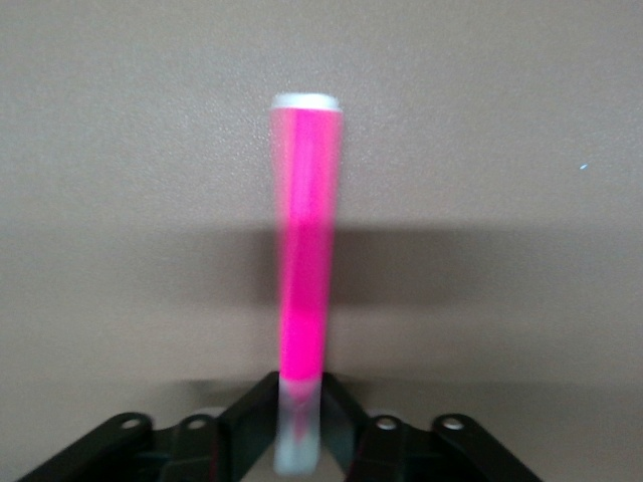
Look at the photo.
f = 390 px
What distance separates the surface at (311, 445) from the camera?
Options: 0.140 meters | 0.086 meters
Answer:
0.140 meters
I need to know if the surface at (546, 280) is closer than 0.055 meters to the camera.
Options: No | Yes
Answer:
No
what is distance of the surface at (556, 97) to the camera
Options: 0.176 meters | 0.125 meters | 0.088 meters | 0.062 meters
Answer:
0.125 meters
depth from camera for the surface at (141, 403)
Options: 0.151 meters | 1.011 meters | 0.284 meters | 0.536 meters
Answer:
0.151 meters
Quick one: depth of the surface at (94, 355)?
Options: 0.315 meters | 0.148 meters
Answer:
0.148 meters
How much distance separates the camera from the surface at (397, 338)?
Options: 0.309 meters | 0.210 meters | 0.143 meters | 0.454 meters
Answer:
0.143 meters
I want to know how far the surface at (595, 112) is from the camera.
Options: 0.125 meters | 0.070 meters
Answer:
0.125 meters
